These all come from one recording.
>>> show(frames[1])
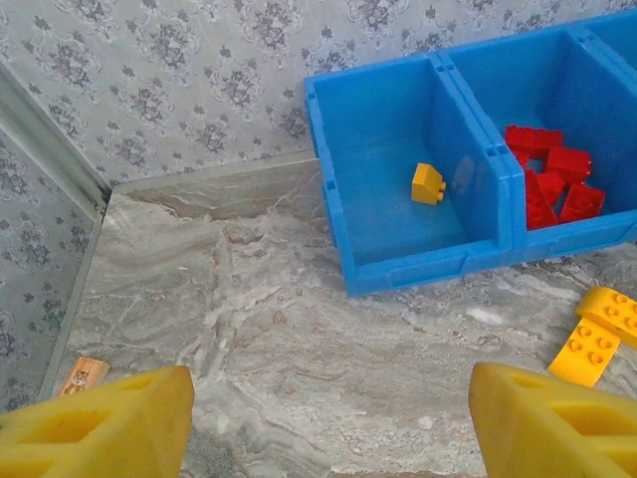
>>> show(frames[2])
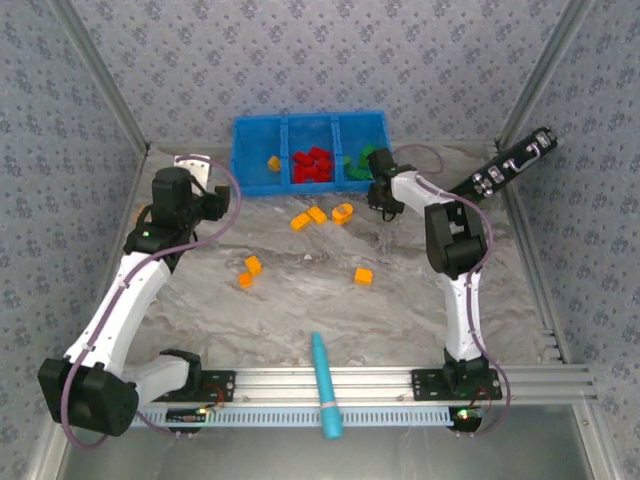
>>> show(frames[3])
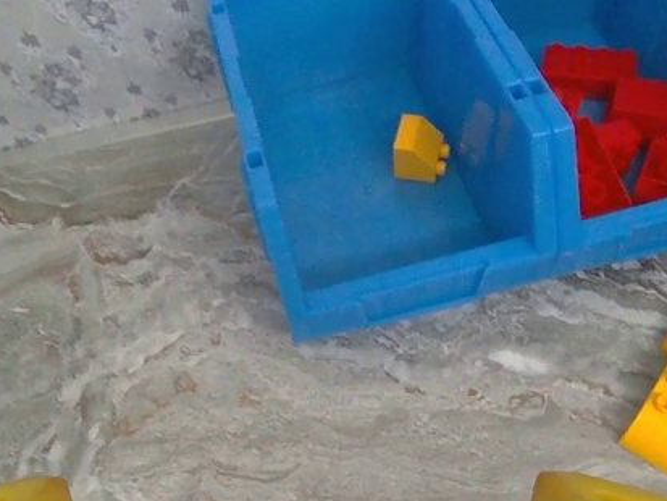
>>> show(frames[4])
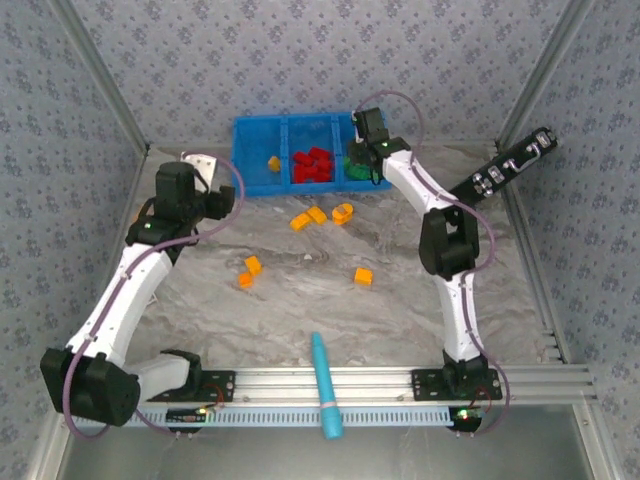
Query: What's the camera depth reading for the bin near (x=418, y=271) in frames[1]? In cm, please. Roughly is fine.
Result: 36
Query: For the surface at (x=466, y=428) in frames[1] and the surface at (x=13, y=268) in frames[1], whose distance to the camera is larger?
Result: surface at (x=13, y=268) in frames[1]
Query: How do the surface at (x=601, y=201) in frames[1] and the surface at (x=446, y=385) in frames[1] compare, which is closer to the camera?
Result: surface at (x=446, y=385) in frames[1]
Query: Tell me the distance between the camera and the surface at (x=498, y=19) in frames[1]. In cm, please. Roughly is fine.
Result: 44
